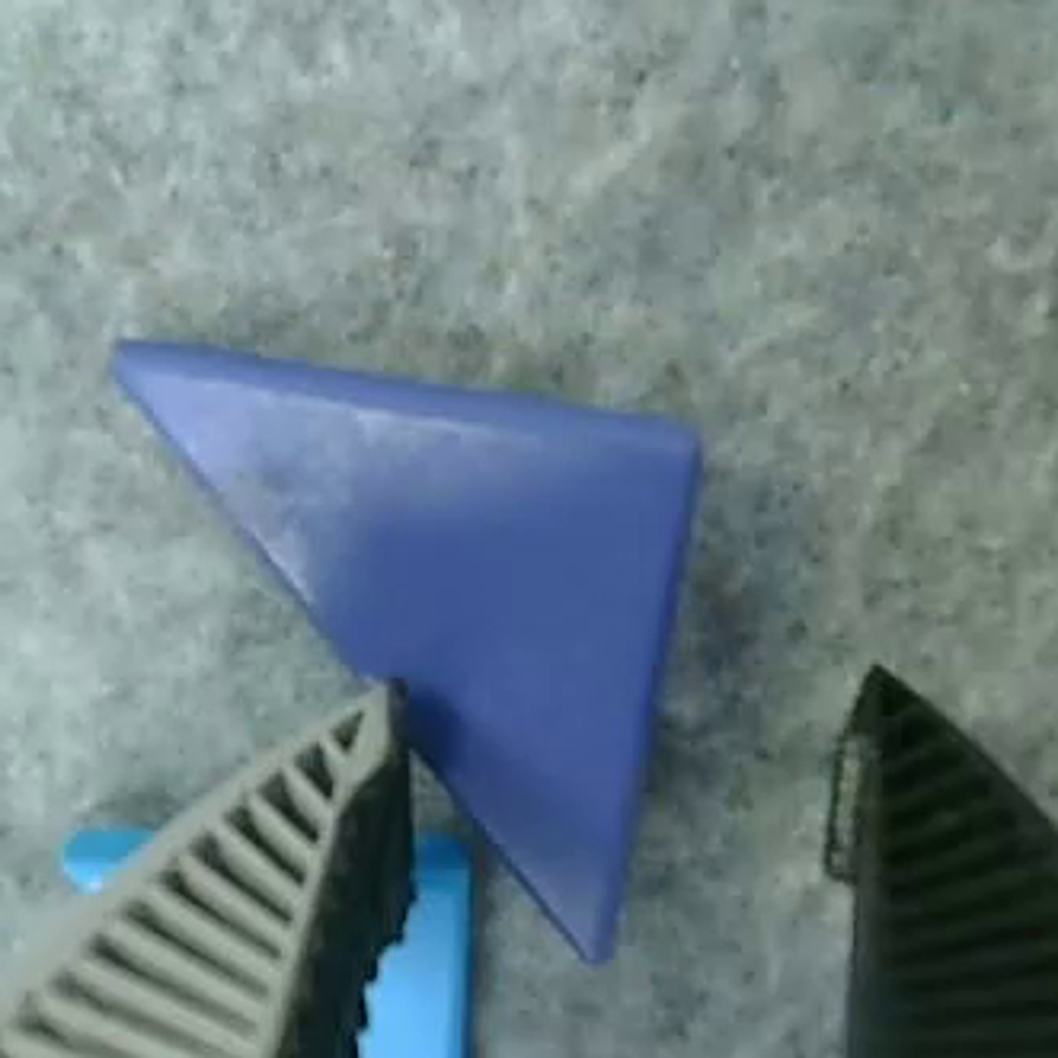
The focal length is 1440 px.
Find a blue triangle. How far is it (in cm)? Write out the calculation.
Location: (481, 544)
Edge pixels: (349, 662), (651, 419)
Size in the image = √((651 - 349)² + (662 - 419)²) = 388 px
Actual size ≈ 2.9 cm
Depth = focal length × actual size / size in the image = 1440 × 2.9 / 388 = 10.8 cm
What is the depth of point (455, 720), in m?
0.110
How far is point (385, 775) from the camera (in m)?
0.105
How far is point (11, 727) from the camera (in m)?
0.115
